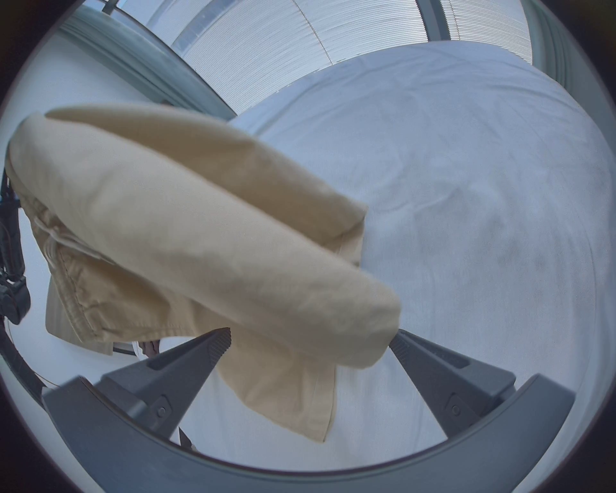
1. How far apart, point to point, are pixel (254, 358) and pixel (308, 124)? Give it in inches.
about 17.6 in
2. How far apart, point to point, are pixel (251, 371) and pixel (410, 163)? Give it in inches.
about 12.8 in
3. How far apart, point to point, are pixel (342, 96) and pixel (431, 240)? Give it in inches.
about 16.3 in
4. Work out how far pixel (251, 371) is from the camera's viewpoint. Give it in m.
about 0.172 m
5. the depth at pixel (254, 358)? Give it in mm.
about 173 mm
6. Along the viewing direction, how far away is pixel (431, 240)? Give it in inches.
about 5.3 in
